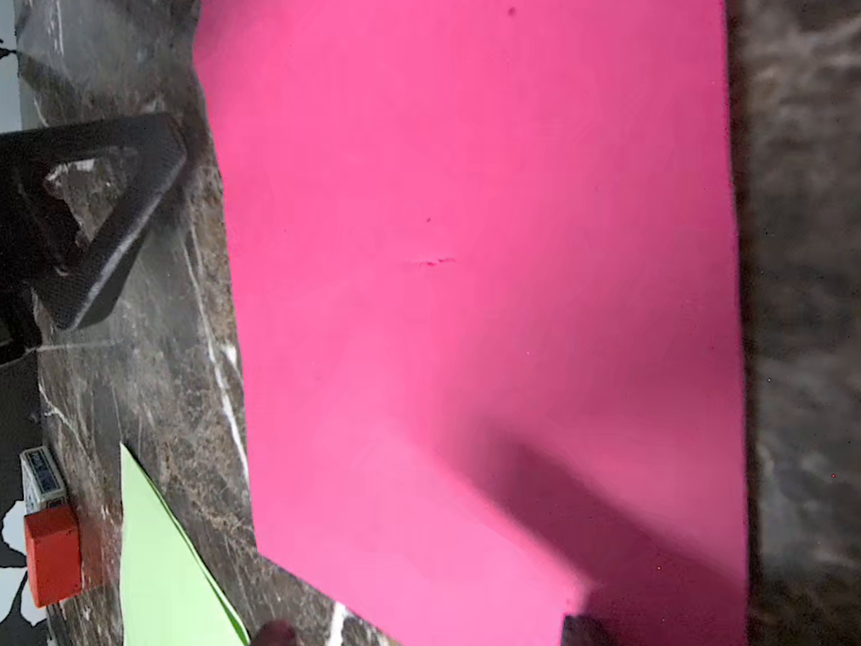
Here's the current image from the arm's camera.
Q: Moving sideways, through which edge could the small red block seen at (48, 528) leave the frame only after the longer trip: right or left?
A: Right.
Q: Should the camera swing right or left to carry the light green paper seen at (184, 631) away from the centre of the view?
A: Right.
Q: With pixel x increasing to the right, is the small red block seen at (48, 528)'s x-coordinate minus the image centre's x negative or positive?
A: Negative.
